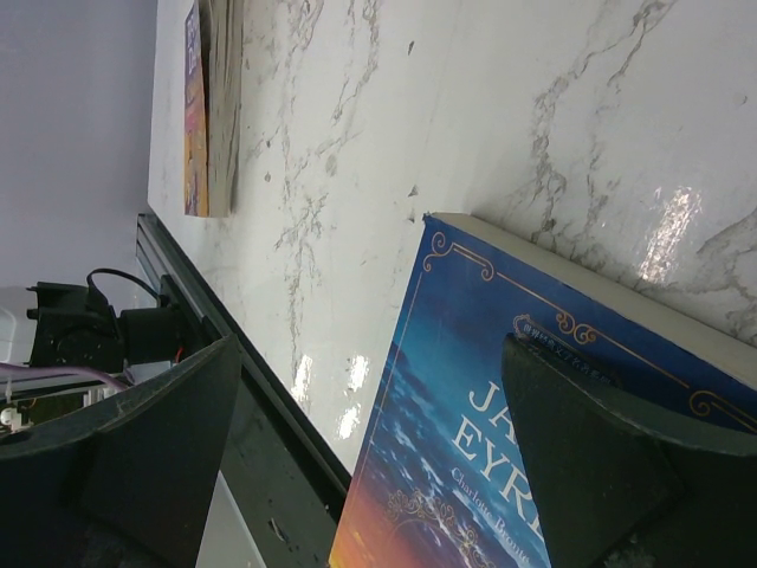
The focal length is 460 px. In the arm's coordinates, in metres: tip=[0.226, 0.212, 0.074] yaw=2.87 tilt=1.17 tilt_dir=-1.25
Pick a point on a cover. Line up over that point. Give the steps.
Cover: pixel (440, 494)
Where the gripper would land: (453, 340)
Error right in the image ≈ -0.009 m
Error up in the image ≈ -0.061 m
Image right, in the arm's axes = (cos(yaw), sin(yaw)) = (cos(2.87), sin(2.87)) = (-0.963, 0.268)
Image up, in the arm's axes = (-sin(yaw), cos(yaw)) = (-0.268, -0.963)
Move = error right · image right + error up · image up = -0.009 · (-0.963, 0.268) + (-0.061) · (-0.268, -0.963) = (0.025, 0.056) m
New position = tip + move = (0.226, 0.212) + (0.025, 0.056) = (0.251, 0.268) m
Length of the move = √(0.025² + 0.056²) = 0.061 m
Lined up before moving (within 0.02 m)? 0.061 ≥ 0.02, so no
